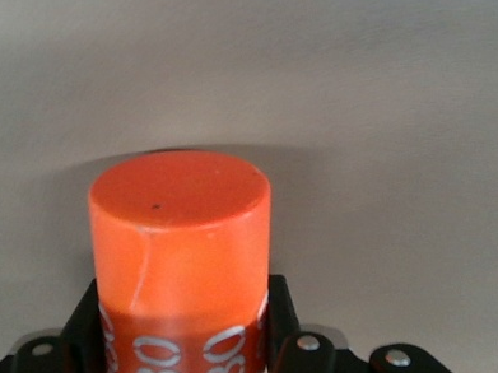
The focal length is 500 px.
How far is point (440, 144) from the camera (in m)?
0.161
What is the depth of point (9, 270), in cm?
15.6
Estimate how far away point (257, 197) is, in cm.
11.6
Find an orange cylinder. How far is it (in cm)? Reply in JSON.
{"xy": [181, 218], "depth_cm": 10.7}
